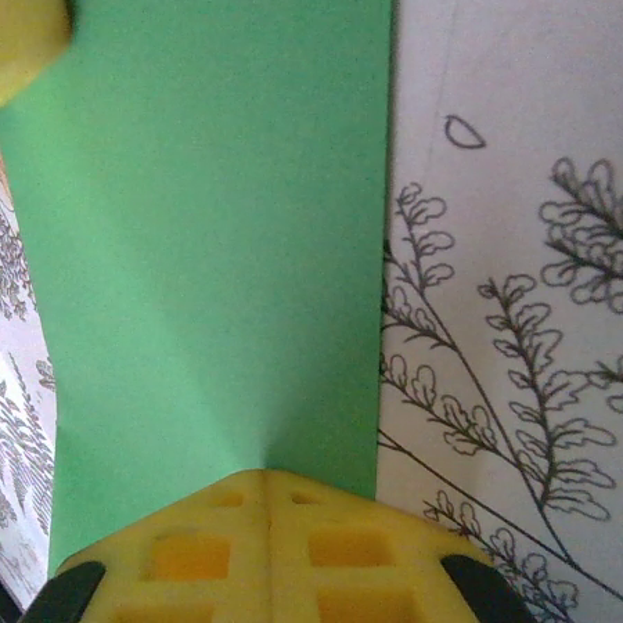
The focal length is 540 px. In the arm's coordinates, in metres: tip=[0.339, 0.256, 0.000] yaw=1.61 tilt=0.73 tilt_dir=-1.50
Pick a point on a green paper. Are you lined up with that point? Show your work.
Green paper: pixel (197, 155)
Going straight down, the gripper lands at: (274, 496)
Gap right in the picture ≈ -0.013 m
Gap up in the picture ≈ 0.058 m
Picture right, in the arm's axes = (cos(yaw), sin(yaw)) = (cos(1.61), sin(1.61)) = (-0.039, 0.999)
Picture up, in the arm's axes = (-sin(yaw), cos(yaw)) = (-0.999, -0.039)
Move = gap right * picture right + gap up * picture up = -0.013 * (-0.039, 0.999) + 0.058 * (-0.999, -0.039) = (-0.057, -0.015) m
Target = tip + move = (0.339, 0.256) + (-0.057, -0.015) = (0.282, 0.241) m
Length of the move = sqrt((-0.057)^2 + (-0.015)^2) = 0.059 m
Lined up (within 0.02 m)? 0.059 >= 0.02, so no
